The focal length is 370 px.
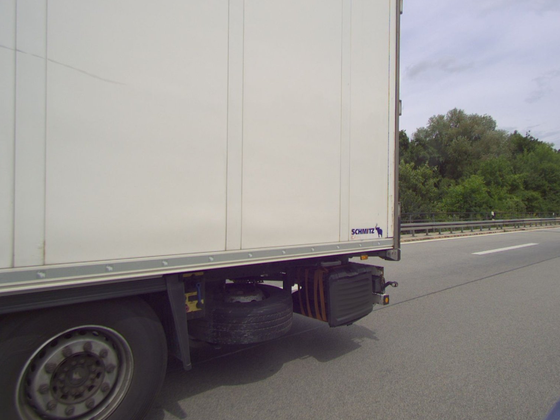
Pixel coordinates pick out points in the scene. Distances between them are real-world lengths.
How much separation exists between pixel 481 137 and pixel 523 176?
2426cm

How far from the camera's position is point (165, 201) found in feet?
7.64

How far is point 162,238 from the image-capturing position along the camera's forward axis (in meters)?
2.33

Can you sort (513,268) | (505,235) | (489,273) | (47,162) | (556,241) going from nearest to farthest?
(47,162) → (489,273) → (513,268) → (556,241) → (505,235)

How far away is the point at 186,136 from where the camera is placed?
2.41 m

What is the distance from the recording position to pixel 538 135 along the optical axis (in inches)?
2129

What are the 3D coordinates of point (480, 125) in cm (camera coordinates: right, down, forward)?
(2958, -1196, 5412)

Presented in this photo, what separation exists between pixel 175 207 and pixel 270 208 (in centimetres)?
76

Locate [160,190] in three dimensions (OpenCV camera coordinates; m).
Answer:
(-0.74, -0.12, 2.30)

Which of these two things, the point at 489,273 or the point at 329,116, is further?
the point at 489,273

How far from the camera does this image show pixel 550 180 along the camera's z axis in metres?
44.4

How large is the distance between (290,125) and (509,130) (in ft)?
202

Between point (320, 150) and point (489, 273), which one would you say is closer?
point (320, 150)

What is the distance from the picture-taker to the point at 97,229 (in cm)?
207

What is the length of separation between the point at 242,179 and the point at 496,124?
229 ft

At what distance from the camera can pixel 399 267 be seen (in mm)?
8977

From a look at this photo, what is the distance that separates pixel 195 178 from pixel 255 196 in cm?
51

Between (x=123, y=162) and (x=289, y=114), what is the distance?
1367 millimetres

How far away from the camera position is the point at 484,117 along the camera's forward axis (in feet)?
201

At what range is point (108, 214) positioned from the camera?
2115 millimetres

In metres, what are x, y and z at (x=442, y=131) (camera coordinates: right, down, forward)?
(27.49, -12.72, 62.00)

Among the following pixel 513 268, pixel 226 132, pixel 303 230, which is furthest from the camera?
pixel 513 268

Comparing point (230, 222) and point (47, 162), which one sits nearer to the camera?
point (47, 162)
